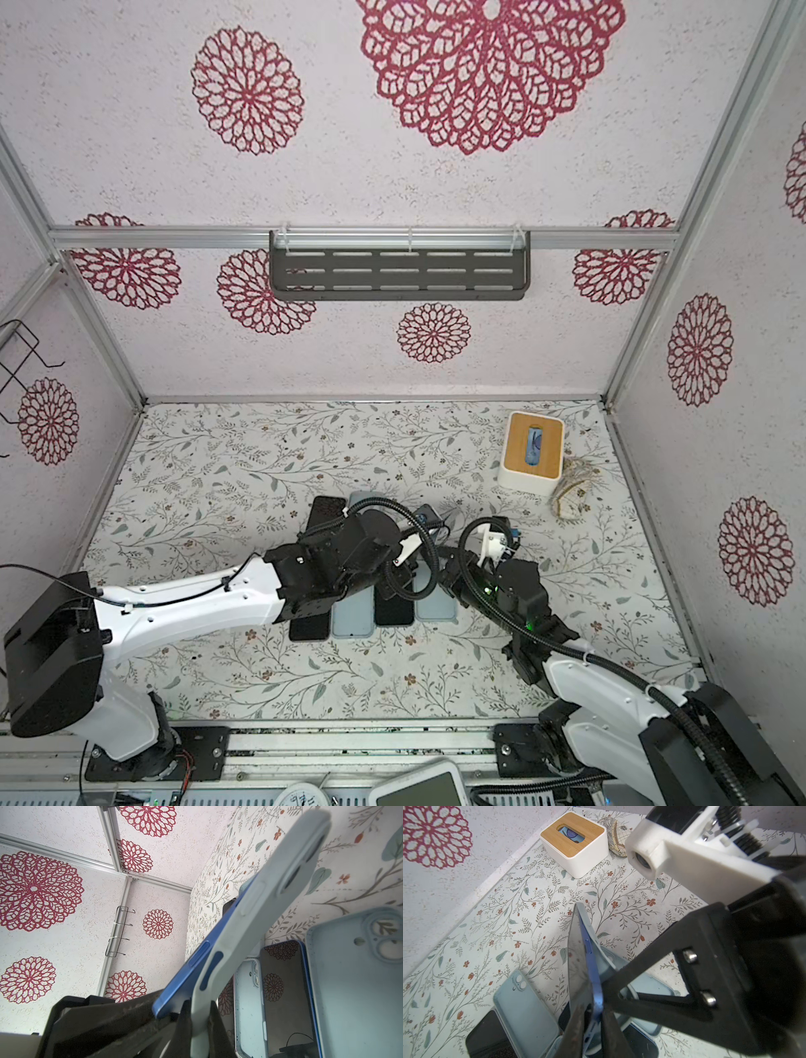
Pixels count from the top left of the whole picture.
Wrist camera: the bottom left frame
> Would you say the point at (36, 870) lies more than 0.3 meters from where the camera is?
yes
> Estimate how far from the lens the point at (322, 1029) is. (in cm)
14.0 centimeters
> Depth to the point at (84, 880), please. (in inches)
29.3 inches
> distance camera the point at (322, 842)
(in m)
0.065 meters
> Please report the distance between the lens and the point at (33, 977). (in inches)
23.1 inches
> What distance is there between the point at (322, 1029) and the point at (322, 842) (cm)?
16.5 centimeters
